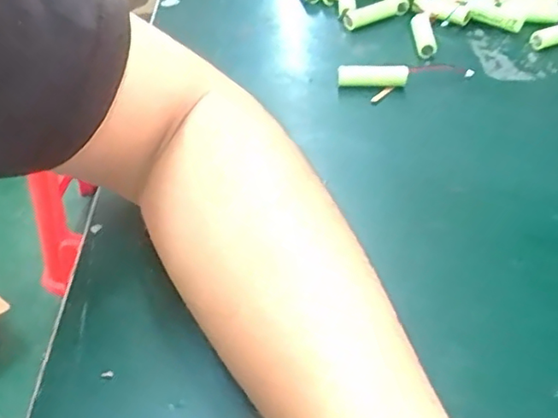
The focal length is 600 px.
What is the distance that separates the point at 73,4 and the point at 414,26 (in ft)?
1.14

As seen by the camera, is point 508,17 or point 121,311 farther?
point 508,17

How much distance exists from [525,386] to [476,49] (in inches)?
12.53

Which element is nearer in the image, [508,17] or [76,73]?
[76,73]

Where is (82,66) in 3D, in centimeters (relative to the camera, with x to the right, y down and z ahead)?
(-8.1, -5.8, 24.4)

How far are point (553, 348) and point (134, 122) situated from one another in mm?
227

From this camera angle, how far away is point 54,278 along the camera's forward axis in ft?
4.04

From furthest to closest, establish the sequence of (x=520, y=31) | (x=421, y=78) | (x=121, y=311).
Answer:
1. (x=520, y=31)
2. (x=421, y=78)
3. (x=121, y=311)

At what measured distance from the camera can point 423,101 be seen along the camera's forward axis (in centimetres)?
44.9

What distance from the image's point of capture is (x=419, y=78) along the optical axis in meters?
0.47

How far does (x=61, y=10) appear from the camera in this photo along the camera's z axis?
0.24 meters

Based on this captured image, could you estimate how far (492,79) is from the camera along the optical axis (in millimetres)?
476

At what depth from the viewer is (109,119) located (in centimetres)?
26.4

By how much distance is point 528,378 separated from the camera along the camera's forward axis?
10.99 inches

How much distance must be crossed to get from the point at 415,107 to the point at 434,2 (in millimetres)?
143

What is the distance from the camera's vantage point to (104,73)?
0.25 meters

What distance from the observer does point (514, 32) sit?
517 millimetres

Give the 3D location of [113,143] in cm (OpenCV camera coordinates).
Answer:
(-7.6, -3.0, 27.1)

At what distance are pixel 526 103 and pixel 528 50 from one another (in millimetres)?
75

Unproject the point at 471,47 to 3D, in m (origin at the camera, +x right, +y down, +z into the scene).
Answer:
(0.159, -0.134, 0.510)

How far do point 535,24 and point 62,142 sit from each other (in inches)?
16.74

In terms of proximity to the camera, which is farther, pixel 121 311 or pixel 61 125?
pixel 121 311

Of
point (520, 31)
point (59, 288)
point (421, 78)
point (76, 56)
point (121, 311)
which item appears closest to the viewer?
point (76, 56)
